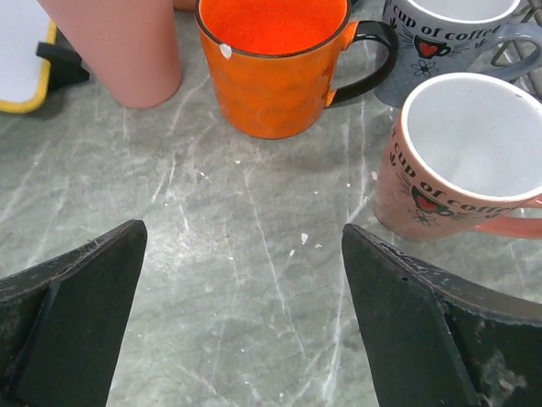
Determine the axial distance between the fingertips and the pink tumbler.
About 119 millimeters
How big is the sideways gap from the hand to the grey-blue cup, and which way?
Right by 101 millimeters
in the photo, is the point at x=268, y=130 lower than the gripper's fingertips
No
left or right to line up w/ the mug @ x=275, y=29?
Right
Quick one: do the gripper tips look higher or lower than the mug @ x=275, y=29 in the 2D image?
Lower
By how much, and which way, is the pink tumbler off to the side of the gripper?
Left by 76 millimeters
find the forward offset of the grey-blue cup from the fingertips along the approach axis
About 114 millimeters
